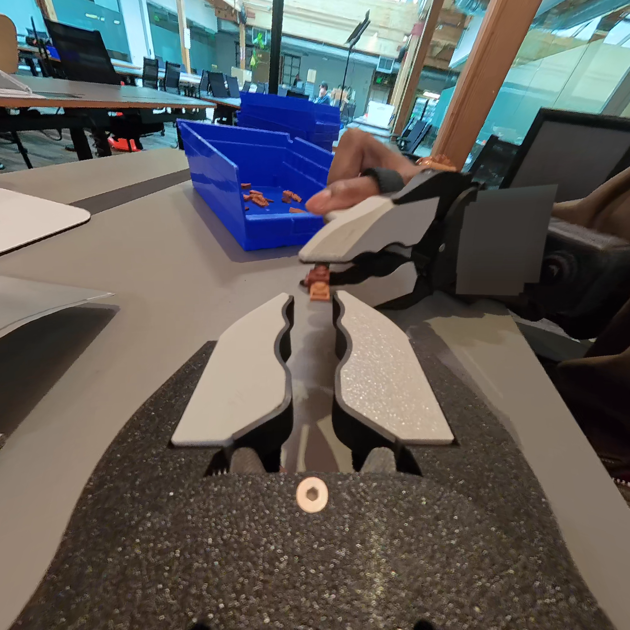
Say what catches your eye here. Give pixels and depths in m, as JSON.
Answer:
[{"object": "grey table", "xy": [153, 273], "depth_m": 0.279}, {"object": "blue bin", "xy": [218, 191], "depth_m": 0.357}, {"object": "white board", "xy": [34, 218], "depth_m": 0.311}, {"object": "monitor", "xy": [579, 153], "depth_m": 0.685}]

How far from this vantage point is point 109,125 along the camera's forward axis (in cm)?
166.3

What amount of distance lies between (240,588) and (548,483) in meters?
0.235

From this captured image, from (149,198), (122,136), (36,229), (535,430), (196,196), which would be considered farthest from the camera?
(122,136)

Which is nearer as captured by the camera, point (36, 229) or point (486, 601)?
point (486, 601)

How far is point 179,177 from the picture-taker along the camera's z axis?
1.742ft

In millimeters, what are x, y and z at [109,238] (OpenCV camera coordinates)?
(-246, -92, 316)

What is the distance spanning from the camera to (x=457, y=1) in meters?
4.051

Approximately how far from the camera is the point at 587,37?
10.102ft

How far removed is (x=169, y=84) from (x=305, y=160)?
6.108m

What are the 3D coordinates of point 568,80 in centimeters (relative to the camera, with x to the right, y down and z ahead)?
(288.6, -266.6, 300.6)

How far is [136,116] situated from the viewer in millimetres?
1927

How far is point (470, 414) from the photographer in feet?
0.225

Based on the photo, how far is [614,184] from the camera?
0.277m

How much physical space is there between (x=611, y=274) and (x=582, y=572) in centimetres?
16.3

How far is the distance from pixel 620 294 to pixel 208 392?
0.214 meters

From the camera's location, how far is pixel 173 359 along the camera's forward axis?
203mm

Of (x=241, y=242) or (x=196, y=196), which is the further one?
(x=196, y=196)
